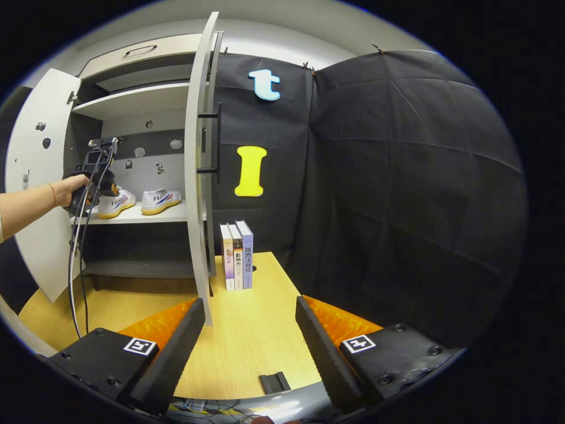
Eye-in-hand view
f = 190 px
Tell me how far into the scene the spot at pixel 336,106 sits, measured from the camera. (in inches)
~33.1 in

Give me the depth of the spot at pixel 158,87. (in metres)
~0.330 m

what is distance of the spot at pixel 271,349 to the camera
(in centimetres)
~36.6 cm

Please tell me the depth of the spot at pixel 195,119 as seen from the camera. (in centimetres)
~19.1 cm

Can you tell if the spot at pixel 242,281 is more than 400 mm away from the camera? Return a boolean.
true

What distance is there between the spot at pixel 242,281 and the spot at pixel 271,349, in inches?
~12.4 in

